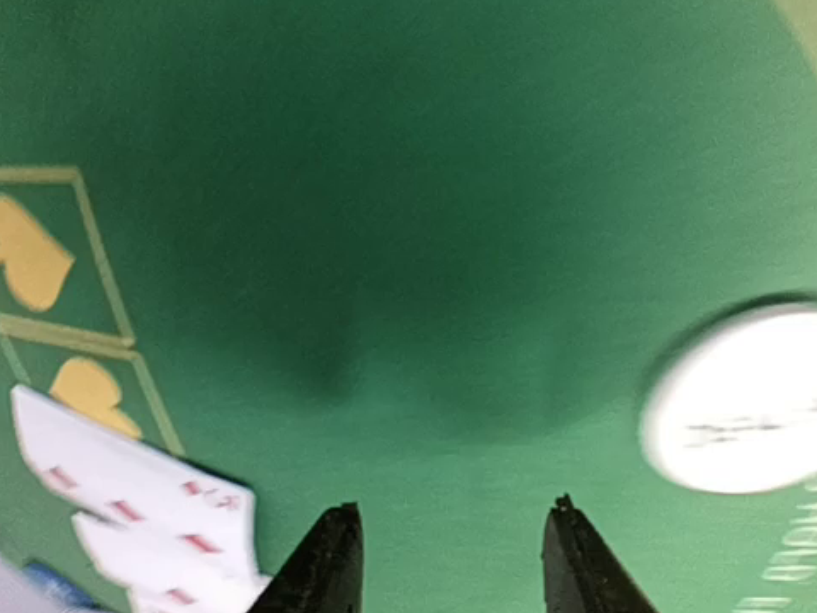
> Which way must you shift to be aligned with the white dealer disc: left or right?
right
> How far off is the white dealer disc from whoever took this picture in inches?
3.7
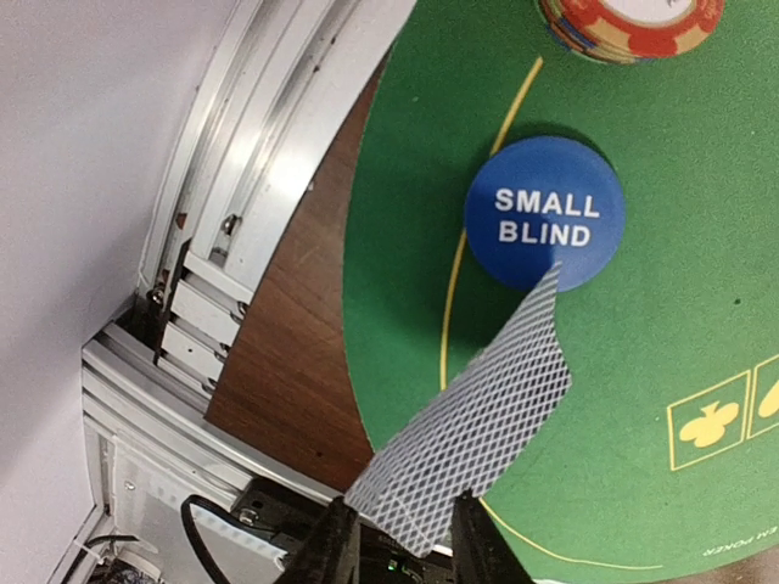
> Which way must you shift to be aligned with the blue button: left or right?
right
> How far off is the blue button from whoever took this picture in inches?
4.3
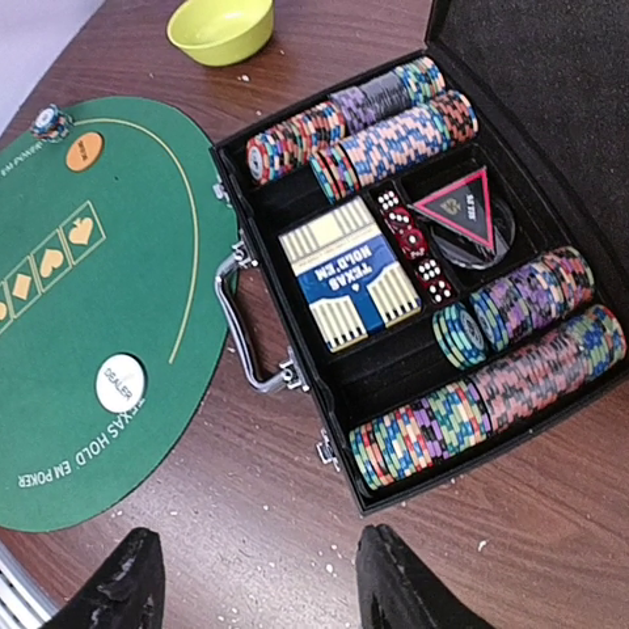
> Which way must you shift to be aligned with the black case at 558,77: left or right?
right
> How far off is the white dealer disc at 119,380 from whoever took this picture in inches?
13.7
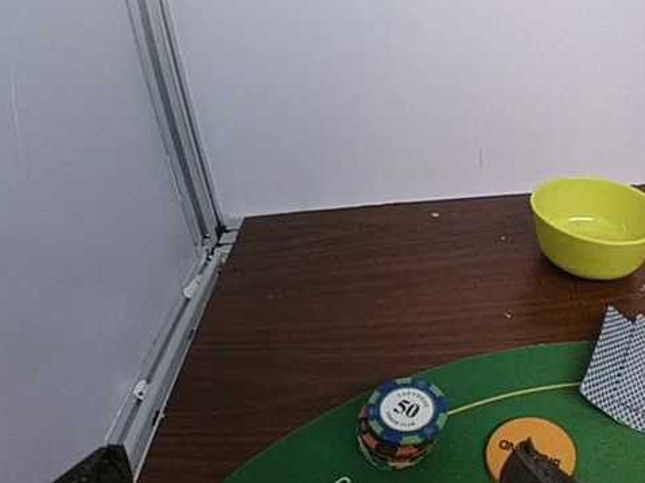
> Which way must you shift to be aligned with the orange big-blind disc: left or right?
right
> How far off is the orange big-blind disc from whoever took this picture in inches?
8.0
